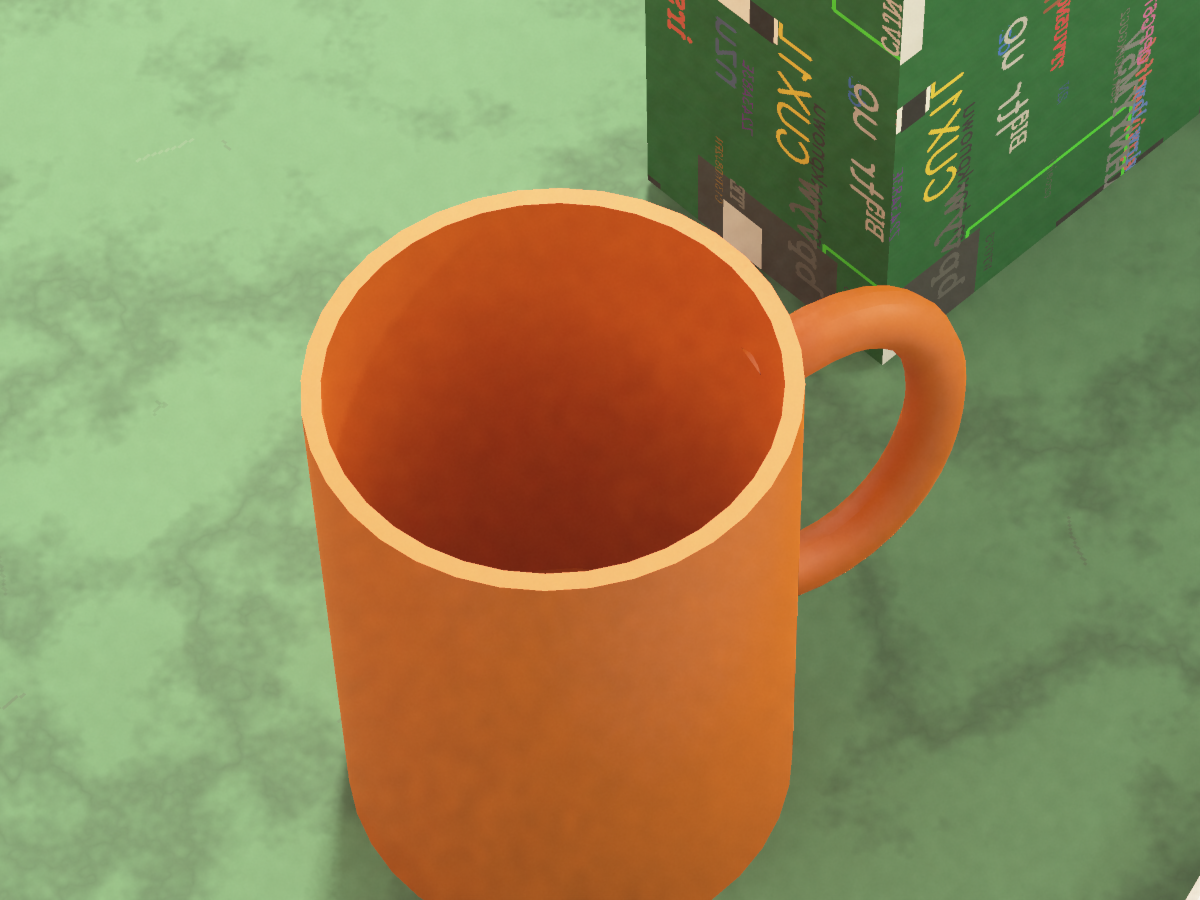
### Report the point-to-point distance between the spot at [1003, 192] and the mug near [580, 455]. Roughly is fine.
approximately 0.10 meters

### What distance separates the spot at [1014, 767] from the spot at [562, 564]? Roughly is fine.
approximately 0.09 meters

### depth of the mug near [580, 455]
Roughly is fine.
approximately 0.69 meters

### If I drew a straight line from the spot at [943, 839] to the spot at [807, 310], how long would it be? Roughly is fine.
approximately 0.10 meters

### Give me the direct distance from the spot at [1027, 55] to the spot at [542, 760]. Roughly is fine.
approximately 0.16 meters

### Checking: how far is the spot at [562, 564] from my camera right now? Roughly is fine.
approximately 0.71 meters

